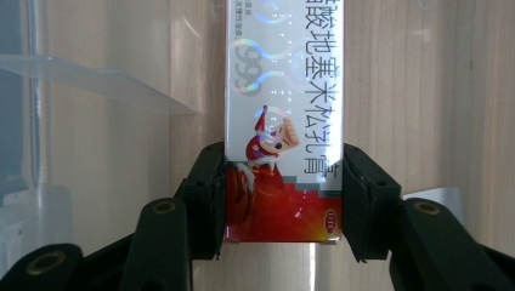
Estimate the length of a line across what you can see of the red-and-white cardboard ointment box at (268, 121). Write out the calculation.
True span ≈ 3.9 cm
Opposite edges: (226, 121), (343, 121)
Span in the image = 343 - 226 = 117 px
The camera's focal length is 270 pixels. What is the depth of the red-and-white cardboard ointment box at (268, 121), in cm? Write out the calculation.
Distance = focal length * true span / span in the image = 270 * 3.9 / 117 = 9.0 cm
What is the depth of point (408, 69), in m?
0.154
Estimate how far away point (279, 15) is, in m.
0.089
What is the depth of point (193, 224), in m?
0.073
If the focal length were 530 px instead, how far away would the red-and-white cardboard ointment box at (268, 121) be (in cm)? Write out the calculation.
Distance = focal length * true span / span in the image = 530 * 3.9 / 117 = 17.7 cm
